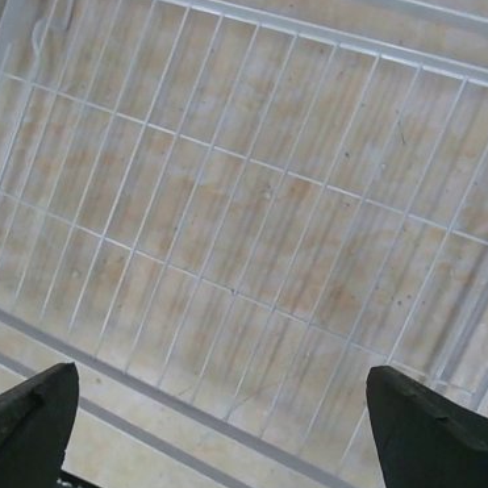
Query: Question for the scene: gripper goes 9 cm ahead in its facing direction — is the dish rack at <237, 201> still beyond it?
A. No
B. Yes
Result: B.
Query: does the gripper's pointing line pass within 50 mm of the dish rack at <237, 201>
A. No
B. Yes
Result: A.
